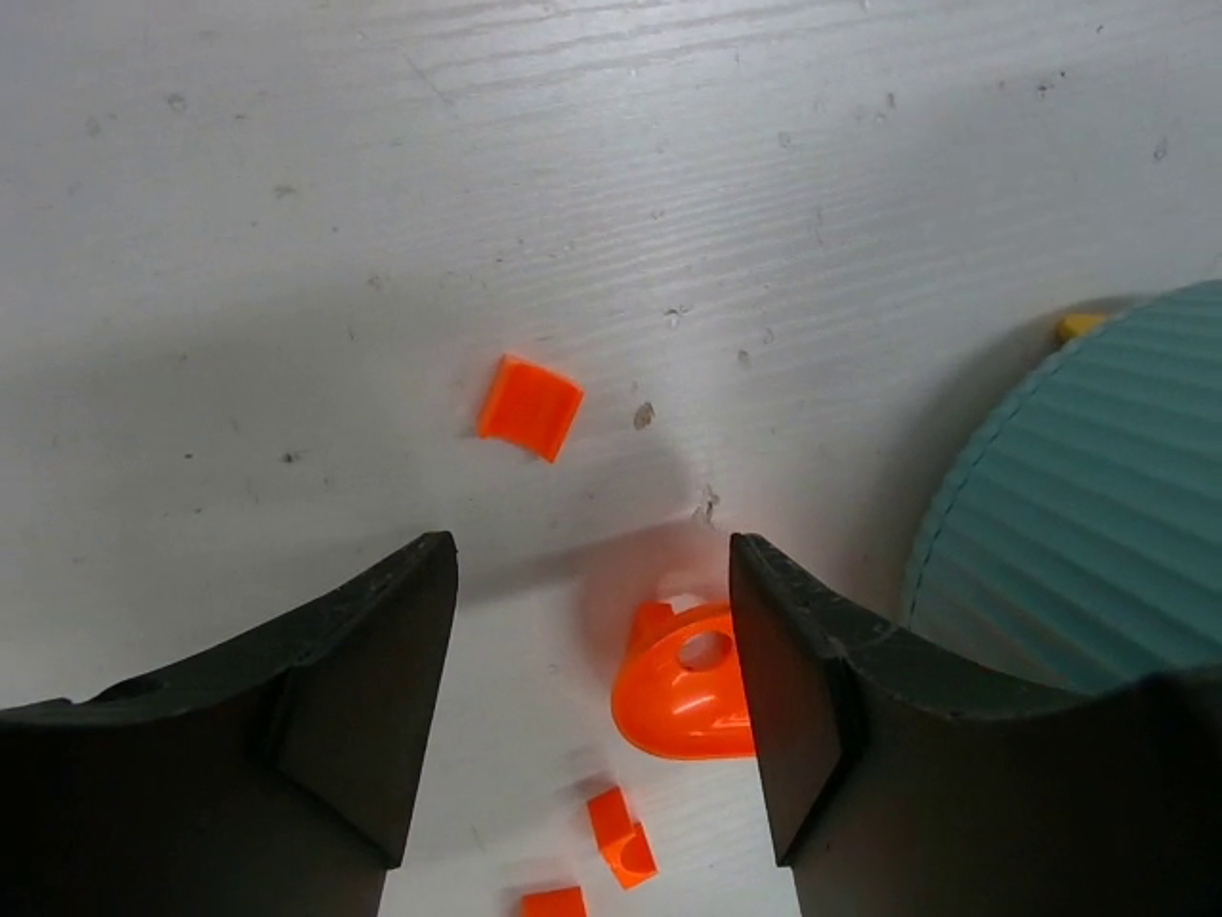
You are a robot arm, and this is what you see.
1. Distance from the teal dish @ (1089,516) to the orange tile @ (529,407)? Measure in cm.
Between the orange tile and the teal dish, the distance is 10.0 centimetres.
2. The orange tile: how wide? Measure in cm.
The orange tile has a width of 1.7 centimetres.
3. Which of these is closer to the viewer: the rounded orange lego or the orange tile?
For the rounded orange lego versus the orange tile, closer to the camera is the orange tile.
